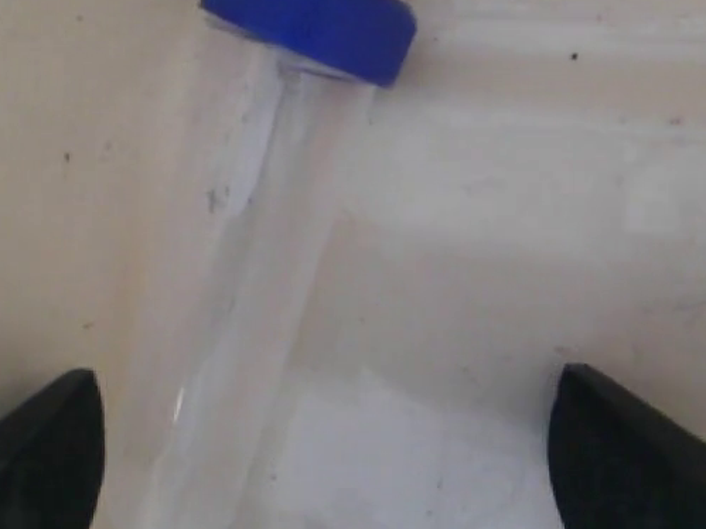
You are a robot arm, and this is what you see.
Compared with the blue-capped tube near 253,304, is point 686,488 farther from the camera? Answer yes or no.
no
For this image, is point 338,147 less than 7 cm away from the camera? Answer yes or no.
no
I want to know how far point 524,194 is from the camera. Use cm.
12.3 cm
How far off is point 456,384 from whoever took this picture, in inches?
5.2 in
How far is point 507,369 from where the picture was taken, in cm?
12.9 cm
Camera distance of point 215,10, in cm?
10.8 cm
